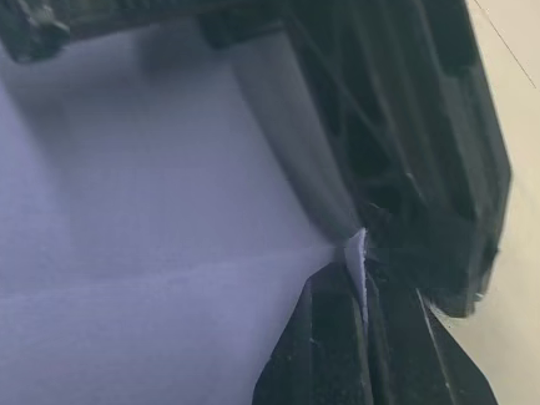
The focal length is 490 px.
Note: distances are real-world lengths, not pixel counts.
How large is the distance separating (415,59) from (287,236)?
44 mm

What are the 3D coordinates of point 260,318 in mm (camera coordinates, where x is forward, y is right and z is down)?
(89, -2, 21)

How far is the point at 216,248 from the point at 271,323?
0.017 m

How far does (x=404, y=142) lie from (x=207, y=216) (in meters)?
0.039

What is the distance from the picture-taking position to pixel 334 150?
0.088m

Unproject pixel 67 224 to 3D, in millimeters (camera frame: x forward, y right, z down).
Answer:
(82, -33, 4)

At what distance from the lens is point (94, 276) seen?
0.262 ft

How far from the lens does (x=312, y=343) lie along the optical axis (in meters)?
0.067

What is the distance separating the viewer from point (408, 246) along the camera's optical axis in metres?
0.085

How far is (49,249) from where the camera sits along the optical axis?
0.079m

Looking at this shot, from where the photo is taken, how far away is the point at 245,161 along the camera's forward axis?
106 millimetres

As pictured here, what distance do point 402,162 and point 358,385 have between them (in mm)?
37

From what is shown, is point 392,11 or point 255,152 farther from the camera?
point 255,152

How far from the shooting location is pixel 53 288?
7.6cm

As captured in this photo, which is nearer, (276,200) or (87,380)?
(87,380)

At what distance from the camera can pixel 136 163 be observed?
9.3 centimetres

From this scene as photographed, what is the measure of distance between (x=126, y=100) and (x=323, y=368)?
0.211 ft

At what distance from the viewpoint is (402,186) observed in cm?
8.2

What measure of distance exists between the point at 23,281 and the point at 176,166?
0.112 feet

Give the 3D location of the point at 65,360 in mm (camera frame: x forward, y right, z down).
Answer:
(73, -30, 23)
